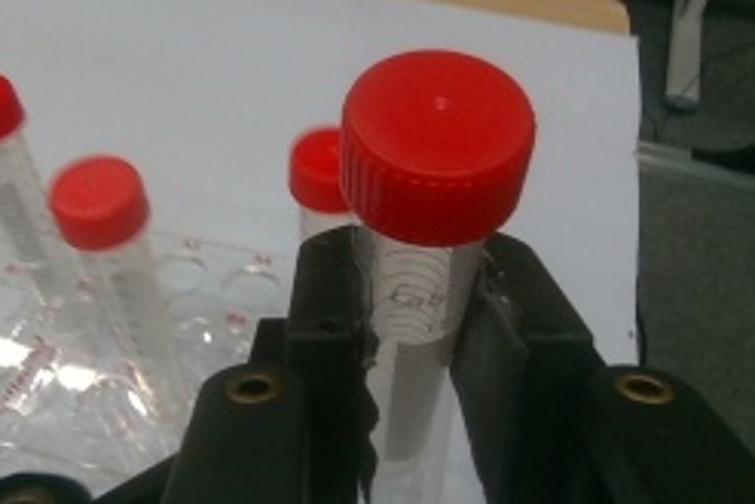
In reality, the red cap at 438,123 is 2 cm wide.
